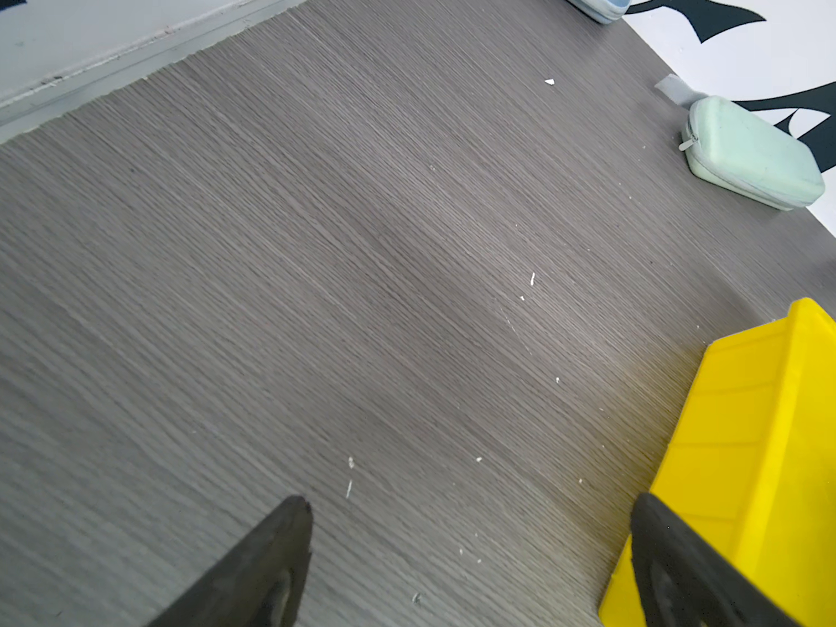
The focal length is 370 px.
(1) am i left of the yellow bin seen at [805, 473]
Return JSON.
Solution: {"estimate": true}
